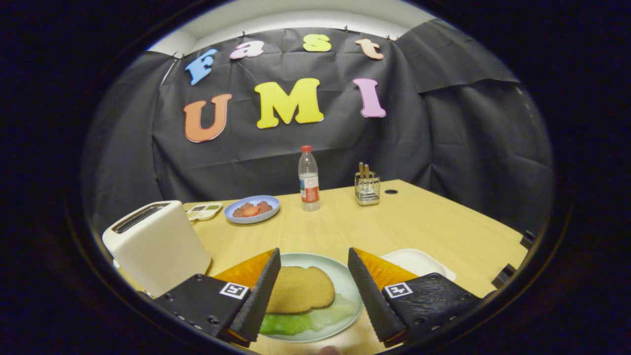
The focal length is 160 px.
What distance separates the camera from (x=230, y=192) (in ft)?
2.58

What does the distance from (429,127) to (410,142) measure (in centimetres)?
21.5

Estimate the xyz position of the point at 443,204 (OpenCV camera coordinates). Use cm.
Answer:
(44.7, 9.9, 43.7)

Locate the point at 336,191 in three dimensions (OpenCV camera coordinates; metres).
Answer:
(0.079, 0.057, 0.744)

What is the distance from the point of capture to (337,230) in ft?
1.31

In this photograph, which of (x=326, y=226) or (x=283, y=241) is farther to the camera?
(x=326, y=226)

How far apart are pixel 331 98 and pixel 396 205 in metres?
0.73

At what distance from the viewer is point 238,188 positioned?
792 mm

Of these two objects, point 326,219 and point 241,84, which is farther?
point 241,84

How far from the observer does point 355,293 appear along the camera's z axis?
0.17m

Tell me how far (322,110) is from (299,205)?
23.40 inches

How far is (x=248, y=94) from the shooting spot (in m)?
0.70

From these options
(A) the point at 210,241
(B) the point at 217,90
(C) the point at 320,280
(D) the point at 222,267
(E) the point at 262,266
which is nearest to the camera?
(E) the point at 262,266

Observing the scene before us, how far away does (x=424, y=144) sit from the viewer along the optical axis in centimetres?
88.2

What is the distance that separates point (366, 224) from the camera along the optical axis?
0.41 meters

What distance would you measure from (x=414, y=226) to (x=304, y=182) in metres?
0.37

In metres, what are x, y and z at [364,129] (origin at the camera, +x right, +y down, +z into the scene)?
(0.256, -0.337, 0.860)

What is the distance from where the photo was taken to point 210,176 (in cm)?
74.0

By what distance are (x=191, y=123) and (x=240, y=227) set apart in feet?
2.63

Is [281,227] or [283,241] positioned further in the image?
[281,227]

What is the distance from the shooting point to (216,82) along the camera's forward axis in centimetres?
62.7

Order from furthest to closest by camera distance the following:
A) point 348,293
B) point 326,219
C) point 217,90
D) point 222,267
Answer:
point 217,90 > point 326,219 > point 222,267 > point 348,293

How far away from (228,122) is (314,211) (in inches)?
28.09
